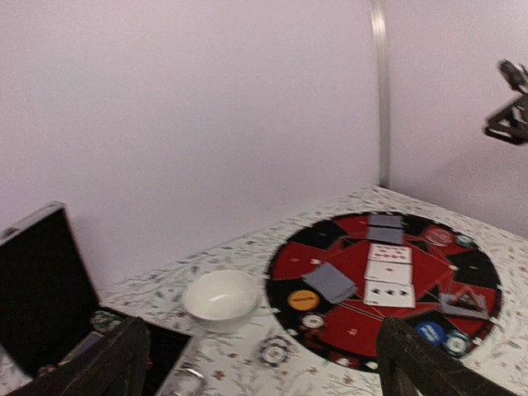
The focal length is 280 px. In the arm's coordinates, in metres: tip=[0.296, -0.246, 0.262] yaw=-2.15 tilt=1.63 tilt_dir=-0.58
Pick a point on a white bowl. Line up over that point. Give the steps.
White bowl: pixel (220, 300)
Where the gripper would land: below the picture
Gap right in the picture ≈ -0.091 m
Gap up in the picture ≈ 0.274 m
Picture right, in the arm's axes = (cos(yaw), sin(yaw)) = (cos(-2.15), sin(-2.15)) = (-0.547, -0.837)
Picture up, in the arm's axes = (-sin(yaw), cos(yaw)) = (0.837, -0.547)
Move = gap right * picture right + gap up * picture up = -0.091 * (-0.547, -0.837) + 0.274 * (0.837, -0.547) = (0.279, -0.074) m
New position = tip + move = (0.296, -0.246) + (0.279, -0.074) = (0.575, -0.320) m
Length of the move = sqrt(0.279^2 + (-0.074)^2) = 0.289 m
Lined up before the move (within 0.02 m)? 0.289 >= 0.02, so no
